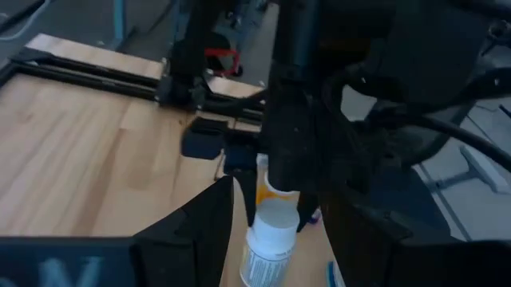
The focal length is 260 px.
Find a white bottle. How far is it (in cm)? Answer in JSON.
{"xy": [272, 231], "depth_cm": 23.8}
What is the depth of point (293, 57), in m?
0.186
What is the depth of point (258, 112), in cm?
76.6
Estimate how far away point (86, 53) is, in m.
0.728
